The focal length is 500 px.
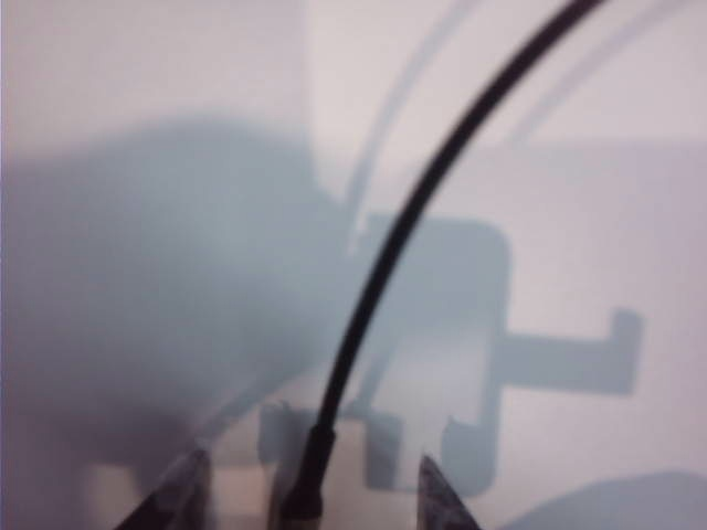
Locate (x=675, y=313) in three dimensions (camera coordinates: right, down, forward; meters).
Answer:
(0.069, 0.011, 0.110)

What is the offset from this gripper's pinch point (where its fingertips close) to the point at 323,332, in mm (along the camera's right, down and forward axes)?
(0, -21, 20)

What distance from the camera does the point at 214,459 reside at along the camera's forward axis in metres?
0.125

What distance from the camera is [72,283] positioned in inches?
4.56

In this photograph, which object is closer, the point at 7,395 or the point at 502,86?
the point at 502,86

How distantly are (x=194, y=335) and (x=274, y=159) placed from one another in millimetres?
45

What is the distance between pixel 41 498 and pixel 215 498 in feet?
0.151

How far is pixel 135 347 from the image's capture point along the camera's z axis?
11.9 centimetres

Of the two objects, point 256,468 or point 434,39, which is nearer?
point 434,39

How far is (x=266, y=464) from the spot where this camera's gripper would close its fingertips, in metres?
0.033

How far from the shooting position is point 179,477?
0.273 ft

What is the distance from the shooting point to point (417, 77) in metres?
0.102

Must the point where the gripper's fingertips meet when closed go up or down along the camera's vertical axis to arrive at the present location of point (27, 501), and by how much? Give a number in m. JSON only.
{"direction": "down", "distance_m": 0.025}

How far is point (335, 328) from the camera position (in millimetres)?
115

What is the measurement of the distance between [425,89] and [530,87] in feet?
0.069

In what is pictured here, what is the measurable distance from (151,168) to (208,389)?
53mm

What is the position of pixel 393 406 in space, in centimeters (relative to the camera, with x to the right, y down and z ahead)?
(0.8, 3.4, 11.9)

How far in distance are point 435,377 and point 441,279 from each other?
0.023 meters

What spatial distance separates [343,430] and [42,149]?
9.2 cm

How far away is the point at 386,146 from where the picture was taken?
0.106m

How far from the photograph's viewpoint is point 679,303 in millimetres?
110

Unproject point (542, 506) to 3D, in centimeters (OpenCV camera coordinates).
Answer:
(4.4, 5.9, 12.2)

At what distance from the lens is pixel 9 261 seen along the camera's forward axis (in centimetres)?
11.5

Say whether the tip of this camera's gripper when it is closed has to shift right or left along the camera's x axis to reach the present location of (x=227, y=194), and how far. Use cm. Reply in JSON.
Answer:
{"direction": "left", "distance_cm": 2.0}

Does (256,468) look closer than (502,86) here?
No
